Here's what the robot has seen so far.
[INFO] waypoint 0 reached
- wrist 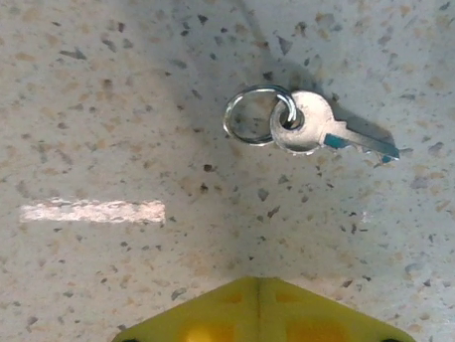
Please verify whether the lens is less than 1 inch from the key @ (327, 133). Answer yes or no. No.
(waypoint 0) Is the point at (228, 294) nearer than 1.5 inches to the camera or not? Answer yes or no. No.
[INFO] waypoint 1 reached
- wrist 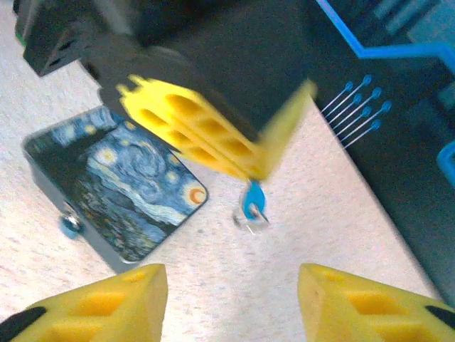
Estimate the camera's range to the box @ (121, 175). 12.3 inches.
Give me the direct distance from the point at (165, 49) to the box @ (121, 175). 10.7 inches.
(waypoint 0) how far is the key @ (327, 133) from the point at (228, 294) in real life 1.6 inches.
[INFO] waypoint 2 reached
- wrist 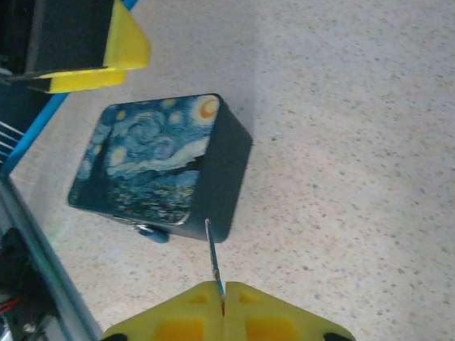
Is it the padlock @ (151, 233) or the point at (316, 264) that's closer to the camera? The point at (316, 264).
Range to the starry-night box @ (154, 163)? 11.8 inches.
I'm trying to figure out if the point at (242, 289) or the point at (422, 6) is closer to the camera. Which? The point at (242, 289).
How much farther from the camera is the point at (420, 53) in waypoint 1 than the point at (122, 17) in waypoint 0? 17.5 inches.
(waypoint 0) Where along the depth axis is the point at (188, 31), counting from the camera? 3.1 inches.
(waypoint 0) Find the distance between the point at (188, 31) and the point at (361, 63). 1.4 inches.
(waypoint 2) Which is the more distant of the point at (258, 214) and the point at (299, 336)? The point at (258, 214).
